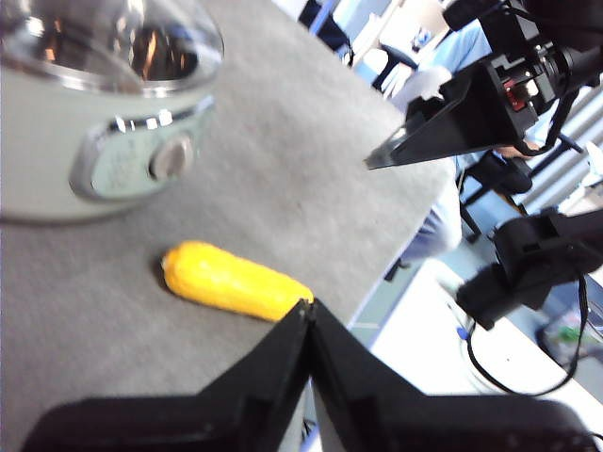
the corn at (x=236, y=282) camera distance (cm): 32.8
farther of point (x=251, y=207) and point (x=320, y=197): point (x=320, y=197)
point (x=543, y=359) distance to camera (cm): 58.3
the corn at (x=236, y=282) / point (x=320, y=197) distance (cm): 23.3
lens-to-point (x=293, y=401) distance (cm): 9.7
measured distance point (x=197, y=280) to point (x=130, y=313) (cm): 5.1
